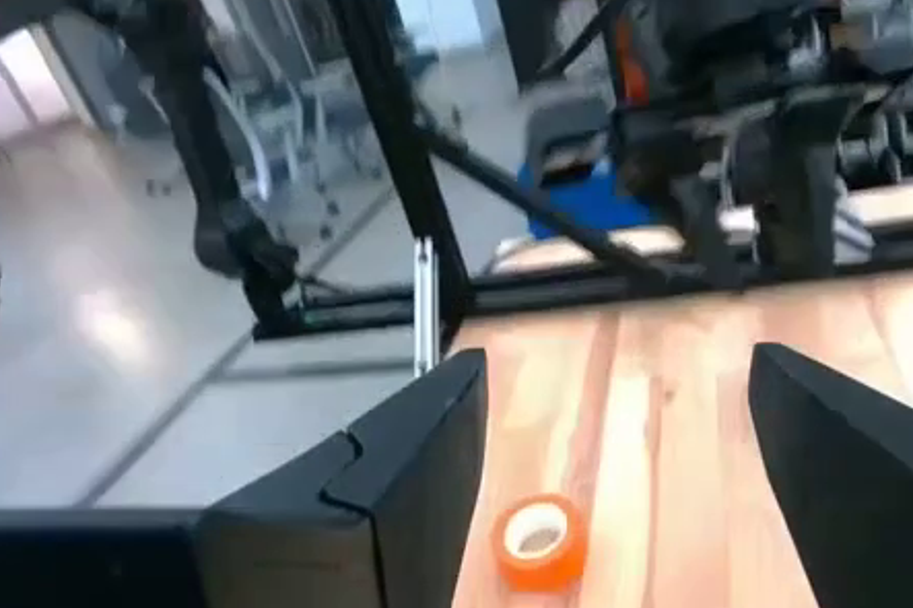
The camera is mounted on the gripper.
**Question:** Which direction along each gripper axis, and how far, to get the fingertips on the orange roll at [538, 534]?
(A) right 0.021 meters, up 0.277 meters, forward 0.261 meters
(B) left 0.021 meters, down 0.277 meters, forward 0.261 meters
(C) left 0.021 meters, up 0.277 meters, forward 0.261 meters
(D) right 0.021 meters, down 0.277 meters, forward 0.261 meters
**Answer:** (B) left 0.021 meters, down 0.277 meters, forward 0.261 meters

